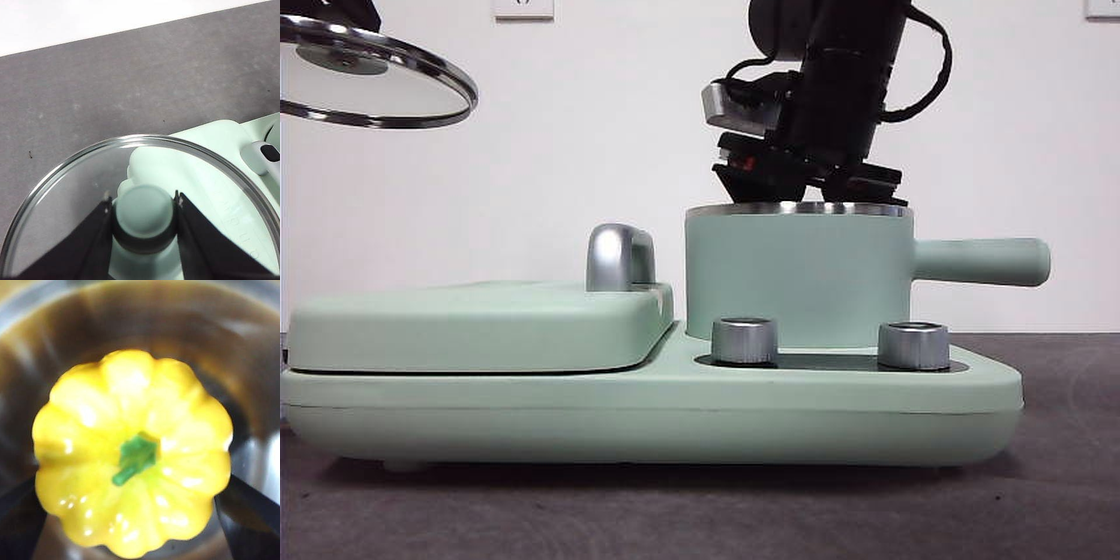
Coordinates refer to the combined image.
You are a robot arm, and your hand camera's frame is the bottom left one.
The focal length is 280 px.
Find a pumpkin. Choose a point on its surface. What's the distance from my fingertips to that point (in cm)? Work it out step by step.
Where the fingertips would meet: at (133, 477), depth ≈ 12.3 cm
Pumpkin: at (132, 450), depth ≈ 9.0 cm
Forward = object depth - fingertip depth = 9.0 - 12.3 = -3.3 cm
Right of the fingertips ≈ 0.0 cm
Down from the fingertips ≈ -1.6 cm
Total distance = √(forward² + right² + down²) = √((-3.3)² + 0.0² + (-1.6)²) = 3.7 cm
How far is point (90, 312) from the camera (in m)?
0.100
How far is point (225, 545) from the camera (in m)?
0.142
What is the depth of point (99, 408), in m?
0.091
